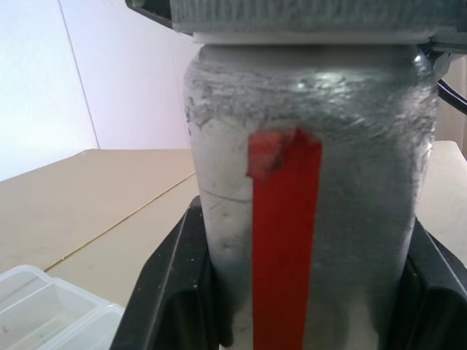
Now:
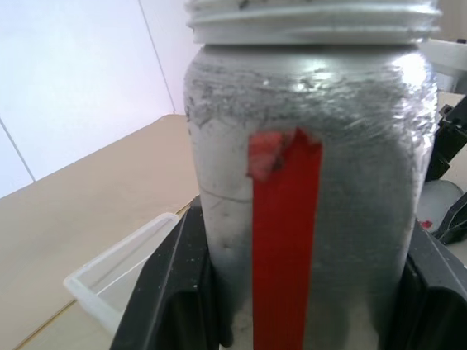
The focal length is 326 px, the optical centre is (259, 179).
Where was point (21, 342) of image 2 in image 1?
out of view
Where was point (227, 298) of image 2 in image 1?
on the gripper
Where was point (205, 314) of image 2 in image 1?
on the gripper
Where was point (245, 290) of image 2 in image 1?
on the gripper
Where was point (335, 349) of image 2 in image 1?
on the gripper
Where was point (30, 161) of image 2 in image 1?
out of view
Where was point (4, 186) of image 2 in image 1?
out of view
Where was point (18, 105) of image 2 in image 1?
out of view
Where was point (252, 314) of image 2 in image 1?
on the gripper
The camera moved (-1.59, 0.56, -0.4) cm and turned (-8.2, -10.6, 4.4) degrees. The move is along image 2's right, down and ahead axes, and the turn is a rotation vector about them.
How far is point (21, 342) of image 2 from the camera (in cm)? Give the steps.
In image 1: out of view, so can't triangulate
Estimated depth ≈ 22.4 cm
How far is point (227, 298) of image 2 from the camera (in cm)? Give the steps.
In image 1: it moves with the camera, so can't triangulate
Estimated depth ≈ 6.5 cm
